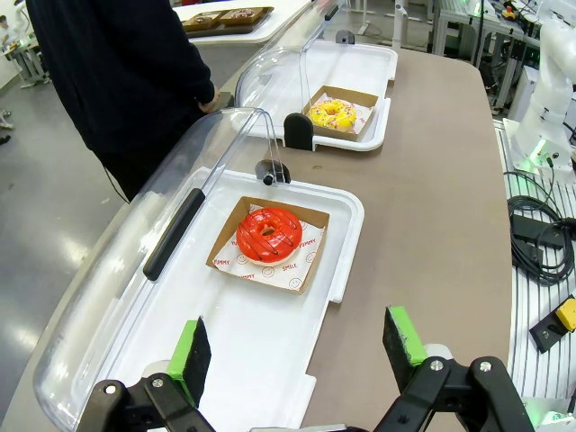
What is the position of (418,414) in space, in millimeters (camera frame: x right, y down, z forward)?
(34, 51, 70)

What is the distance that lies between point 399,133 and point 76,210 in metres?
2.057

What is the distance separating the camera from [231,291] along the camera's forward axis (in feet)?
1.440

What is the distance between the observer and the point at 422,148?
0.584 meters

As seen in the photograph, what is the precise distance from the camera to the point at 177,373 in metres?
0.096

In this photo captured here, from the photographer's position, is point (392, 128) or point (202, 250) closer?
point (202, 250)

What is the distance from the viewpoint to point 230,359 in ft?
1.245

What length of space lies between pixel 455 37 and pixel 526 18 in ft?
2.630

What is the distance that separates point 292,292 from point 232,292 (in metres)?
0.083

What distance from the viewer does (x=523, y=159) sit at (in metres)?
0.723

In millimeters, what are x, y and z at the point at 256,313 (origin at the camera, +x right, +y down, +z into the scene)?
(-40, 122, 416)

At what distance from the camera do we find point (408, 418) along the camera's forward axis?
2.74 inches

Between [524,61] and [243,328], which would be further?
[524,61]

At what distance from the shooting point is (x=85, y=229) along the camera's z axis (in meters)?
1.751

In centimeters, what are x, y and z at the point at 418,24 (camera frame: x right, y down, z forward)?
(131.1, -197.0, 267.7)

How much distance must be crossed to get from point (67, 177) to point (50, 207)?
291 millimetres

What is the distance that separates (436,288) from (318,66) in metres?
0.641

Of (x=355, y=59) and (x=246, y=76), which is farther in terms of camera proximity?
(x=355, y=59)

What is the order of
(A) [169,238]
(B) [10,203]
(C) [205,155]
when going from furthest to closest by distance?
1. (B) [10,203]
2. (C) [205,155]
3. (A) [169,238]

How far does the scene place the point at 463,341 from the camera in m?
0.368

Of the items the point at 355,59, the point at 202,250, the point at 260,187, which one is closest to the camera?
the point at 202,250

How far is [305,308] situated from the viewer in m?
0.412

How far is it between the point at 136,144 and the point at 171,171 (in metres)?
0.310
